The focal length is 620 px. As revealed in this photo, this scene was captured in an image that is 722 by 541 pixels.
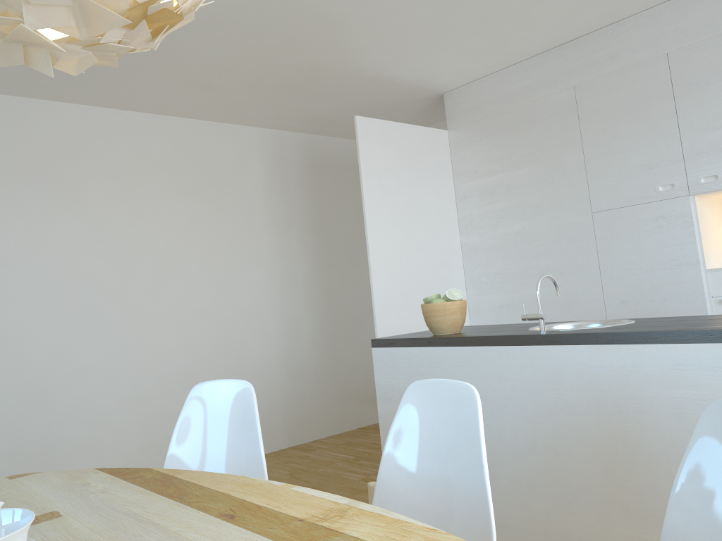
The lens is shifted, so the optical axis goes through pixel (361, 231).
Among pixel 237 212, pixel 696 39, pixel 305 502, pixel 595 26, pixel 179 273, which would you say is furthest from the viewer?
pixel 237 212

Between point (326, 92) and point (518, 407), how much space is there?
3022mm

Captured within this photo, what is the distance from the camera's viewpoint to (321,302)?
556 centimetres

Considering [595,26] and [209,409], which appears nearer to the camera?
[209,409]

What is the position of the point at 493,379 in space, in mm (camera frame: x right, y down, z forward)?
(511, 571, 2401)

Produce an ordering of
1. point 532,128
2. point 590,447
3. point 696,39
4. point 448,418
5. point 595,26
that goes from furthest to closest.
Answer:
point 532,128 > point 595,26 > point 696,39 > point 590,447 > point 448,418

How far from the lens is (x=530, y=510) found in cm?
228

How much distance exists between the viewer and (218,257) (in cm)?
496

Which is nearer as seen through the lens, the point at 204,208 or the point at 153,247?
the point at 153,247

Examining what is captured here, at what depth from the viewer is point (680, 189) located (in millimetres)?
3610

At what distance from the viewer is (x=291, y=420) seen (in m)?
5.17

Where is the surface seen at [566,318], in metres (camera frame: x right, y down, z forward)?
(1.37, 0.58, 4.15)

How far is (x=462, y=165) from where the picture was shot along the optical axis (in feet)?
15.8

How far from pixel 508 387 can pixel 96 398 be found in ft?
9.94

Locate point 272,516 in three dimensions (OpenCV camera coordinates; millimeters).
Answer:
(-175, 564, 1231)

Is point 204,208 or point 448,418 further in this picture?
point 204,208

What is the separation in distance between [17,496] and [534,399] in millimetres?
1650

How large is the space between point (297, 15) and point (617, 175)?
217cm

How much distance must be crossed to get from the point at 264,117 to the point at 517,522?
373cm

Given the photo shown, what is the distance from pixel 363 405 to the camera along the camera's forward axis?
5.70m

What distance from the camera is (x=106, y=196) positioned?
445 centimetres

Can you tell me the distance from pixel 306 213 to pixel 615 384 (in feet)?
12.6

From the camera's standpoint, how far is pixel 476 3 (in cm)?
345
